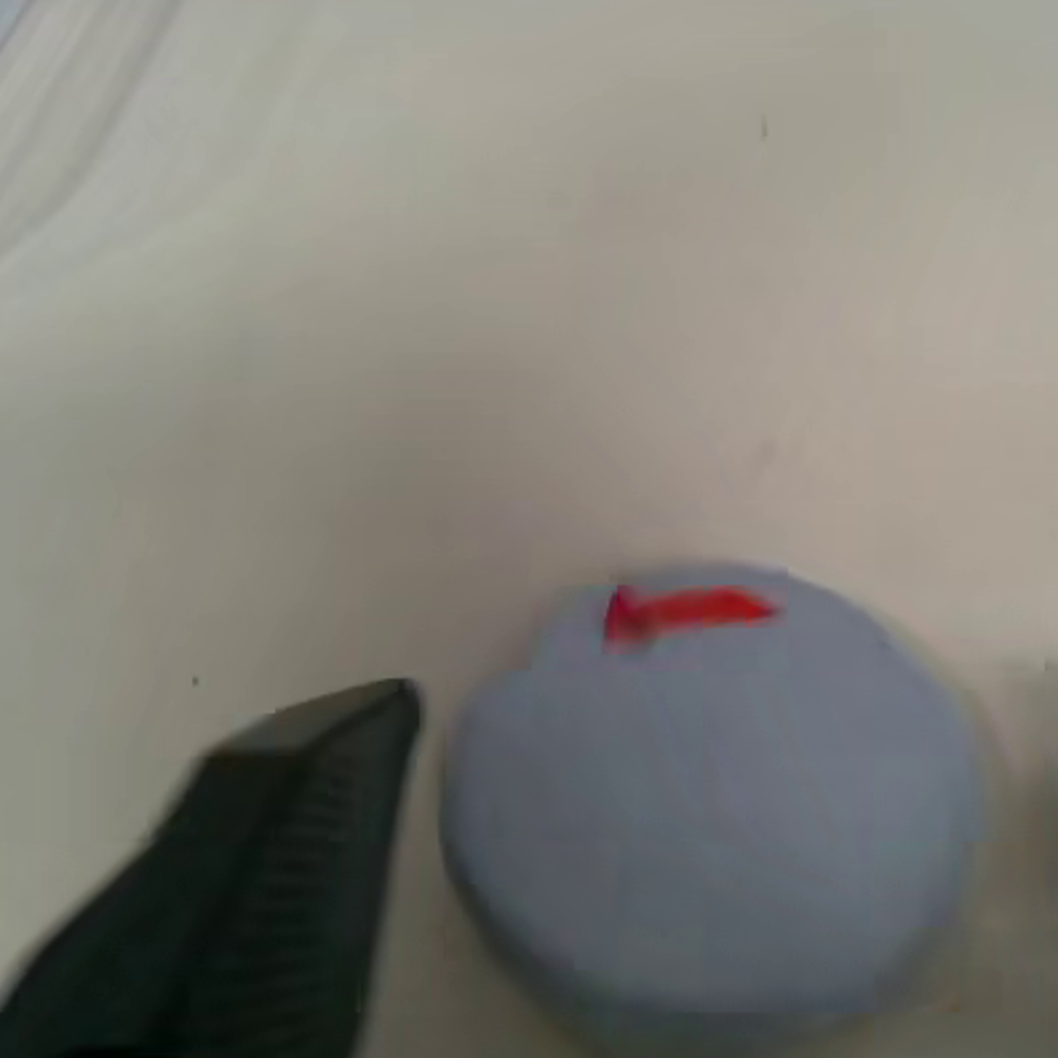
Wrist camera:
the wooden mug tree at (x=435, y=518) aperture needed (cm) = not found
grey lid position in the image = (x=709, y=802)
